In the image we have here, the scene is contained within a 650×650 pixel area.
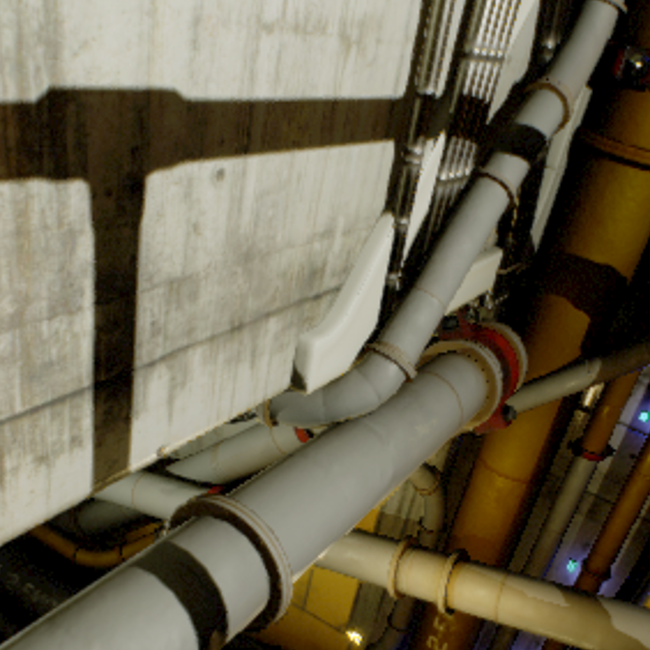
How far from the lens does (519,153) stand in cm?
441

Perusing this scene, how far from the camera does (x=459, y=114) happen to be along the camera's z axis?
13.1 feet

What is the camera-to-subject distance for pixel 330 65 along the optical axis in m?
3.12

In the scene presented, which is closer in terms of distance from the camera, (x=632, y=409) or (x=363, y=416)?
(x=363, y=416)

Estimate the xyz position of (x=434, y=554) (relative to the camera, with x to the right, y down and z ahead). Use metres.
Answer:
(1.06, 2.23, 6.77)

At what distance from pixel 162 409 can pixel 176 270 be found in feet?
1.83

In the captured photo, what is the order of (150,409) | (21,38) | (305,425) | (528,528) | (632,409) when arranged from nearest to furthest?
(21,38), (150,409), (305,425), (632,409), (528,528)

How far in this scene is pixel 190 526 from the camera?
295cm

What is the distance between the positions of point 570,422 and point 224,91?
18.5 ft

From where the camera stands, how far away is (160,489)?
27.7 feet

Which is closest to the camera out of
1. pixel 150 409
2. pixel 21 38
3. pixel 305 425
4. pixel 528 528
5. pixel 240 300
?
pixel 21 38

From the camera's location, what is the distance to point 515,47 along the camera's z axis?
4.68m

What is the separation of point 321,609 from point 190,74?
26.3 ft

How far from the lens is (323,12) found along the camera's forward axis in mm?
2965

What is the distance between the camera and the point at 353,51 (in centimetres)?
322

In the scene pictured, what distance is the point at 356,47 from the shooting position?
127 inches

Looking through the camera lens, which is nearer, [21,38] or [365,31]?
[21,38]

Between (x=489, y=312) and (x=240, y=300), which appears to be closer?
(x=240, y=300)

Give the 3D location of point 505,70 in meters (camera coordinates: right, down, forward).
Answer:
(1.09, -1.44, 4.69)

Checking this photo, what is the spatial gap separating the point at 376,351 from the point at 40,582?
8.74 meters

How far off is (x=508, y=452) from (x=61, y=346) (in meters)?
5.33

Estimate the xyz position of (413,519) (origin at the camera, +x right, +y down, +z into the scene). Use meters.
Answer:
(1.01, 2.22, 8.00)

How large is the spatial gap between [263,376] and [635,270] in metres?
4.42
